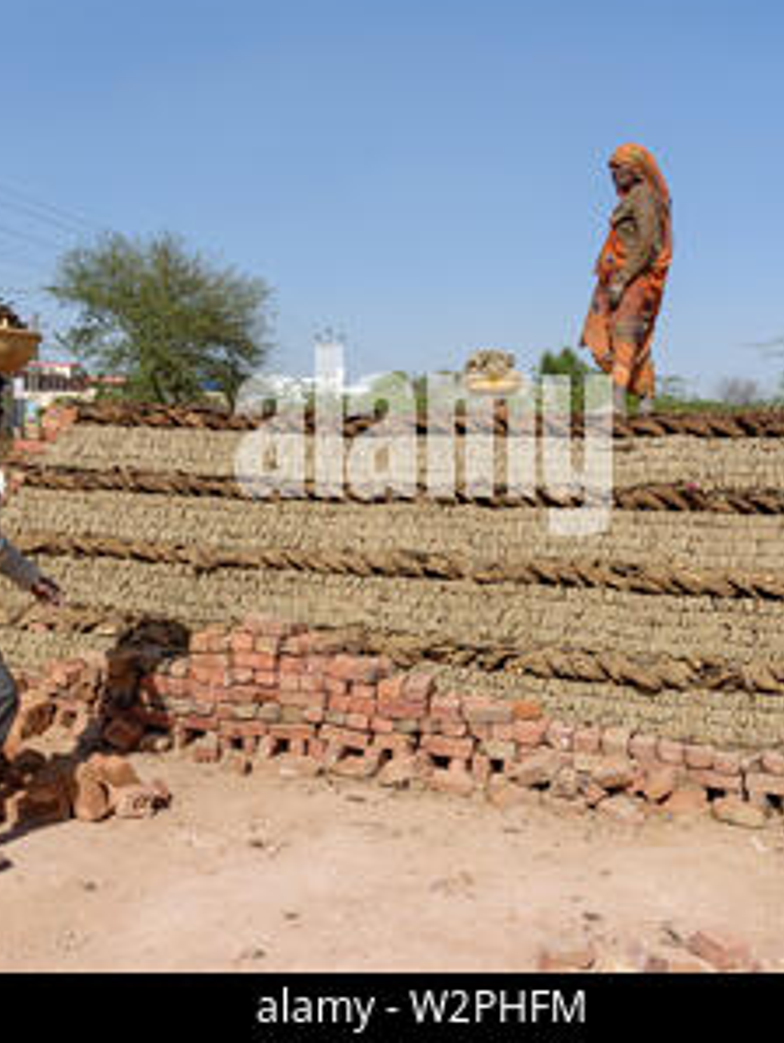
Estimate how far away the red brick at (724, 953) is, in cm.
290.2
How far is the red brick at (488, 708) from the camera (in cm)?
455.9
